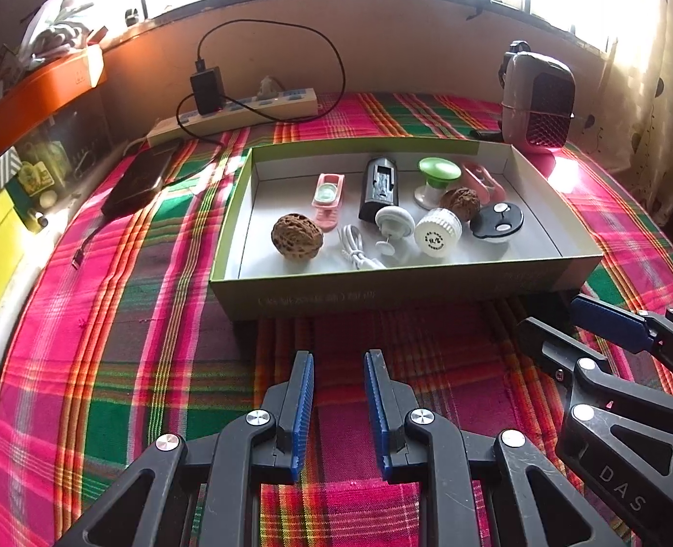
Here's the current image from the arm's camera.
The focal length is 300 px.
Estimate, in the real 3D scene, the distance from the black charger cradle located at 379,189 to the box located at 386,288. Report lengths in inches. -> Roughly 4 inches in a straight line.
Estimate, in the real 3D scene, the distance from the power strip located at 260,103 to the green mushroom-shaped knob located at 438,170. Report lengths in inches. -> Roughly 11 inches in a straight line.
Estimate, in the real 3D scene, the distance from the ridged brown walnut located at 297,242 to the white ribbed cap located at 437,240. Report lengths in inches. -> Roughly 3 inches in a straight line.
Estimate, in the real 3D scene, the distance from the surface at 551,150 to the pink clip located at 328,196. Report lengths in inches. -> Roughly 13 inches in a straight line.
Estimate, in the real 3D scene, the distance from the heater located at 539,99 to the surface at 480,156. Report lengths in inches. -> Roughly 5 inches in a straight line.
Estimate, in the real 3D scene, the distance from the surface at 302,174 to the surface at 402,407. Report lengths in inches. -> Roughly 9 inches in a straight line.
